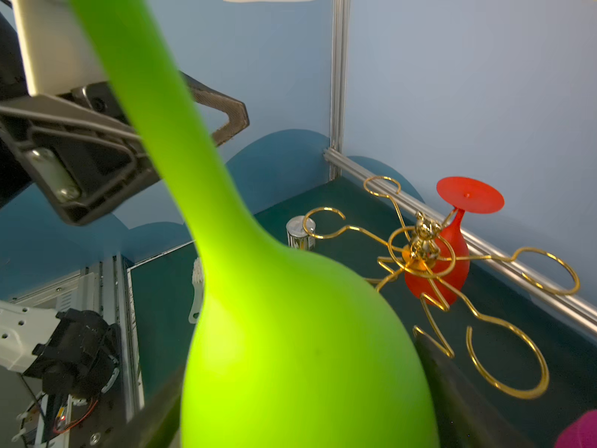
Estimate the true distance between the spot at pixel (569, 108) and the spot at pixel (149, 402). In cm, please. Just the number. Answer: 59.9
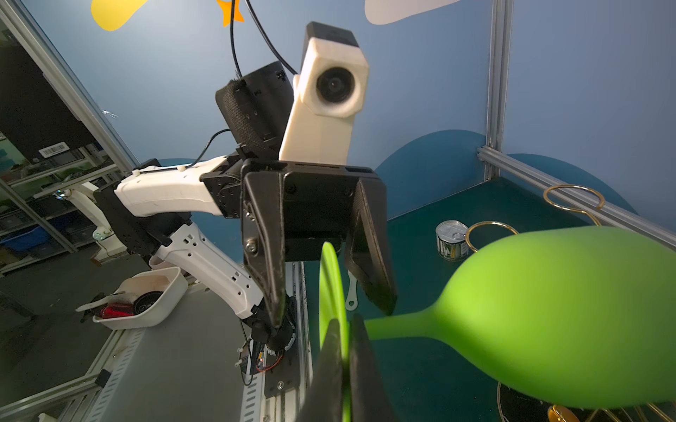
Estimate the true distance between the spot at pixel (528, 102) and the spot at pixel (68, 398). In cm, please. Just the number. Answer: 136.6
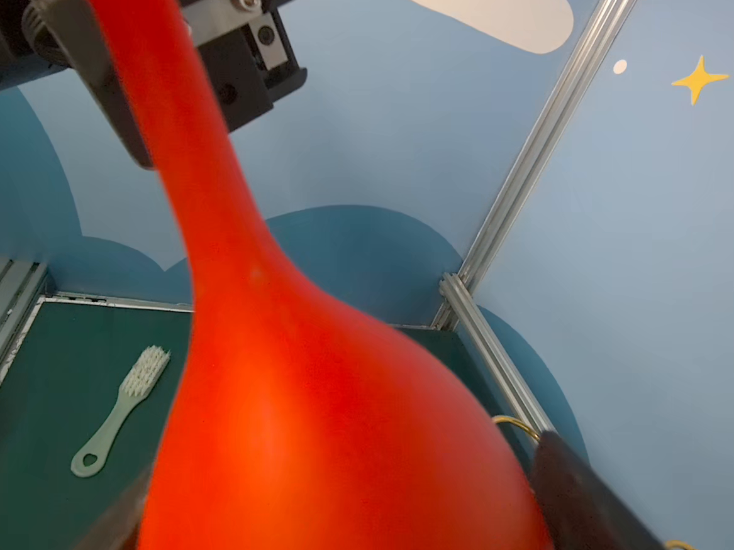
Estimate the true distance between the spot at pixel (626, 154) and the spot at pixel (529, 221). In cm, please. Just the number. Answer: 19.0
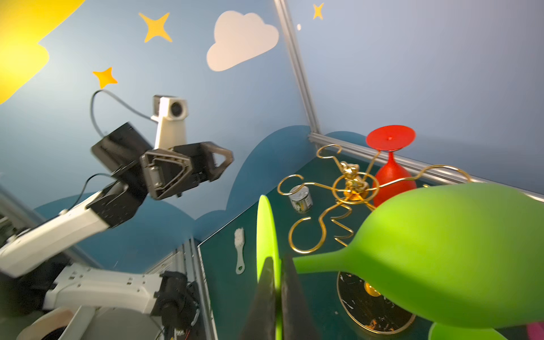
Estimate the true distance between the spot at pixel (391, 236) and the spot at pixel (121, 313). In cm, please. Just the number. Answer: 90.4
